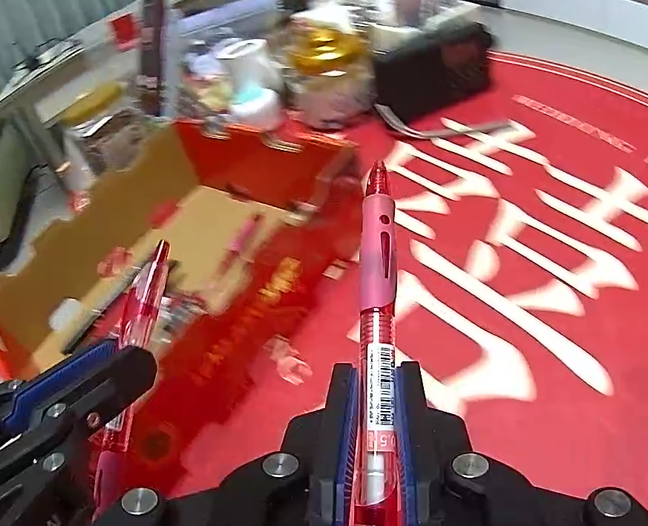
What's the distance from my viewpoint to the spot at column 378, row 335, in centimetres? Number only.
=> 13
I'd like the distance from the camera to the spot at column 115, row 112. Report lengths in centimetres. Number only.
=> 61
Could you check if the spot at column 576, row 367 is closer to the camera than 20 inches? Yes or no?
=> yes
